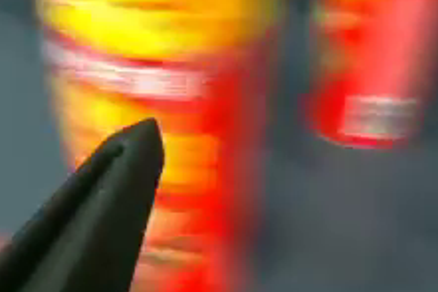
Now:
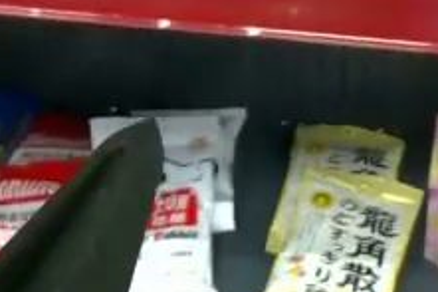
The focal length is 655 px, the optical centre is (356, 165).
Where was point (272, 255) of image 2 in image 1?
out of view
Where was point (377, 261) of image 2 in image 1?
out of view
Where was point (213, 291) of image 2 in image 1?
out of view
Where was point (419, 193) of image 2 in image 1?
out of view
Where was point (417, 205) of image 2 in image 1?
out of view
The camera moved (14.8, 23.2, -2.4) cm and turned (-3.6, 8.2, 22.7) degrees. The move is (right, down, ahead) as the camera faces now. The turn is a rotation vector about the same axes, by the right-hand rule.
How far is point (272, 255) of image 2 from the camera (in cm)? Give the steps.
Match in image 1: out of view, so can't triangulate
Depth by eye ≈ 71.7 cm
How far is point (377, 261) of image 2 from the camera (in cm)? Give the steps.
Match in image 1: out of view, so can't triangulate
Depth by eye ≈ 69.4 cm
